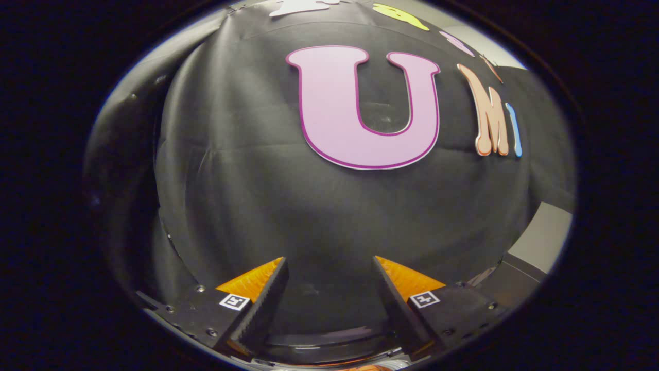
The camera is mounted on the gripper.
Q1. How far into the scene is the booth wall at pixel [267, 206], counting from the camera? Tell me briefly.
A1. 288mm.

Q2. How far into the scene is the spot at pixel [232, 291], counting from the camera? Tell me briefly.
A2. 73mm.

Q3. How far into the scene is the spot at pixel [429, 94], counting from the camera? Tell me briefly.
A3. 234mm.

